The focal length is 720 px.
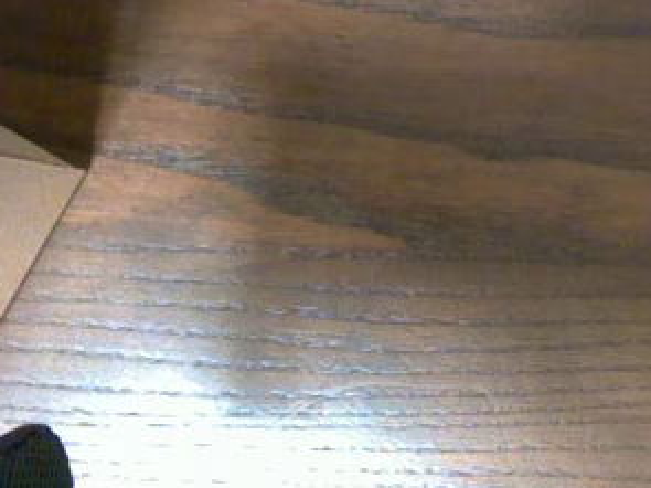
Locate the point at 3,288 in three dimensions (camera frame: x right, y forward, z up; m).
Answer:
(-0.062, 0.147, -0.008)

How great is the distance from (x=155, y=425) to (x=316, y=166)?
0.208ft

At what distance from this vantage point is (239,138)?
0.152 meters

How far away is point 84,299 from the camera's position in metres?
0.156

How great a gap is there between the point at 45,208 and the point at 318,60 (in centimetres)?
6.2

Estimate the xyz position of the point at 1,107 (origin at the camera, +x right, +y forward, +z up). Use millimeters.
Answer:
(-68, 157, 29)

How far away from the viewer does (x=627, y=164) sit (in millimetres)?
144

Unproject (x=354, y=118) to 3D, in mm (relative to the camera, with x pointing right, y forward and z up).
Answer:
(6, 149, 26)

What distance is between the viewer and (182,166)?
6.03 inches

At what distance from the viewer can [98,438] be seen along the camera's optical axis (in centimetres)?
15.6

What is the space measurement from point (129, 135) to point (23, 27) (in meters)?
0.032

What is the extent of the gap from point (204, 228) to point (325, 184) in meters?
0.027

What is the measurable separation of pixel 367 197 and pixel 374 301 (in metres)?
0.022

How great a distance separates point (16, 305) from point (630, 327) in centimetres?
12.8

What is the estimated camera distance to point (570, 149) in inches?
5.70

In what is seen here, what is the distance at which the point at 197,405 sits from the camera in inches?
6.06

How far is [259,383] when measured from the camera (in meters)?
0.152

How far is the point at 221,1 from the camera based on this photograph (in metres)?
0.152
